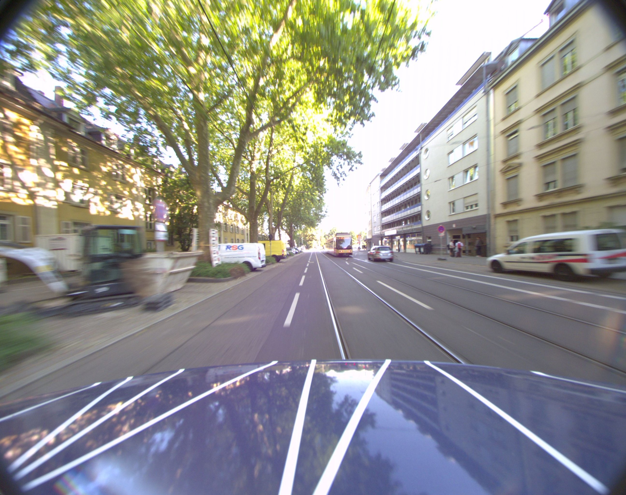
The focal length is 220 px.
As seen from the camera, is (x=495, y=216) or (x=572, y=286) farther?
(x=495, y=216)

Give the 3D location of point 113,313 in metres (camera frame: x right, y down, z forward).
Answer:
(-5.27, 1.65, 5.76)

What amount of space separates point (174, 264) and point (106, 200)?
701 inches

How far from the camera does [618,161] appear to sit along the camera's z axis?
11096 mm

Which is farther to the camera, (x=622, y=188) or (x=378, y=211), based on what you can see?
(x=378, y=211)

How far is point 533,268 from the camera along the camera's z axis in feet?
29.1

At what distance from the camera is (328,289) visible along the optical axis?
8323 millimetres

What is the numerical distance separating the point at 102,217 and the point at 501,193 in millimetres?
33056

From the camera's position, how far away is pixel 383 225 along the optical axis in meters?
49.9

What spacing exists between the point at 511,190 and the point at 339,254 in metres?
18.2

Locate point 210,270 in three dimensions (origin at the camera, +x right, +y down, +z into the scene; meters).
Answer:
(-5.38, 1.08, 11.36)

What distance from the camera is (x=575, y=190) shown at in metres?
12.8

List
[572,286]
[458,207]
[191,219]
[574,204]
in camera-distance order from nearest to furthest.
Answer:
[572,286] → [574,204] → [458,207] → [191,219]

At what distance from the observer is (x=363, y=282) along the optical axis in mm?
9543

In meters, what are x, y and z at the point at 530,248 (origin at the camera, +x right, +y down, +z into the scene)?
(8.84, -0.07, 8.98)

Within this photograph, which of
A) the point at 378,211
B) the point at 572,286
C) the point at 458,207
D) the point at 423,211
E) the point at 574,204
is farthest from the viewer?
the point at 378,211

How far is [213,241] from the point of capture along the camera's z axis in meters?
12.1

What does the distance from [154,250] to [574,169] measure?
843 inches

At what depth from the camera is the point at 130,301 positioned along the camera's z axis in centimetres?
598

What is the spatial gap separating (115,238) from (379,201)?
51122 millimetres

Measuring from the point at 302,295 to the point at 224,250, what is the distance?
365 inches

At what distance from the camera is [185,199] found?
23.7m

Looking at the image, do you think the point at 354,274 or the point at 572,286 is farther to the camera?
the point at 354,274
